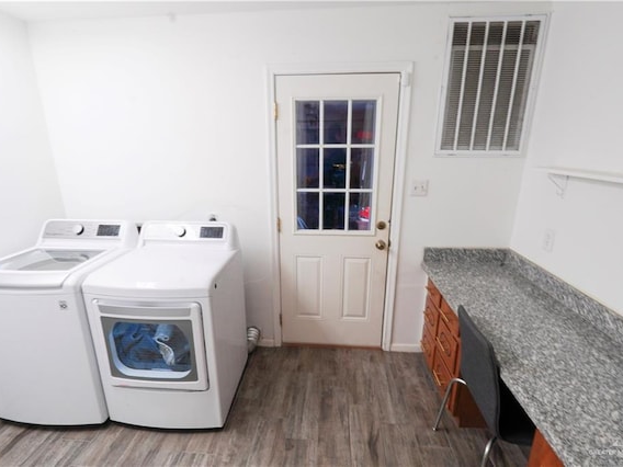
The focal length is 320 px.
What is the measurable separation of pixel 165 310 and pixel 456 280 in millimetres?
1687

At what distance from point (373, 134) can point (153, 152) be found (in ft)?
5.10

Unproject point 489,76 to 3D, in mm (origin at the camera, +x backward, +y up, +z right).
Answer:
(-1989, 965, 1090)

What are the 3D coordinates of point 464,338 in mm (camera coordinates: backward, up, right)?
(-1415, -459, 668)

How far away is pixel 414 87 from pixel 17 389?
2.92m

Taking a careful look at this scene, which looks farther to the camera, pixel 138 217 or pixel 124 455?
pixel 138 217

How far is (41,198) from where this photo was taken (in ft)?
7.14

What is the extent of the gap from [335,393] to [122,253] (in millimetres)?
1644

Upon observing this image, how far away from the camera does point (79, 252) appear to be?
201cm

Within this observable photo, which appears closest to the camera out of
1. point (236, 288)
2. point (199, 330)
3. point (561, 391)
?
point (561, 391)

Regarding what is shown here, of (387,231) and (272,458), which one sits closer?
(272,458)

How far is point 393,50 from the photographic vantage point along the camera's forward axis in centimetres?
199

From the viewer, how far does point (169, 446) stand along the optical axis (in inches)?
67.4

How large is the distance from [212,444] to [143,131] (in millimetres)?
2046

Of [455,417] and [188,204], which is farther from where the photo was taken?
[188,204]

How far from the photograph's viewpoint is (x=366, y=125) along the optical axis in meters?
2.13

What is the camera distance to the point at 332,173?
223 centimetres

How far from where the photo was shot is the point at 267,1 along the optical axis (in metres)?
1.86

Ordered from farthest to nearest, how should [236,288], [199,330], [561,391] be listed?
[236,288] → [199,330] → [561,391]

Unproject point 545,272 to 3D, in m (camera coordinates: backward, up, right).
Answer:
(-1.87, -0.22, 1.34)

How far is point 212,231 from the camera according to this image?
207cm

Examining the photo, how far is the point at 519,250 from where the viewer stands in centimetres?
216

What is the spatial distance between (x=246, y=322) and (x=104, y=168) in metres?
1.56
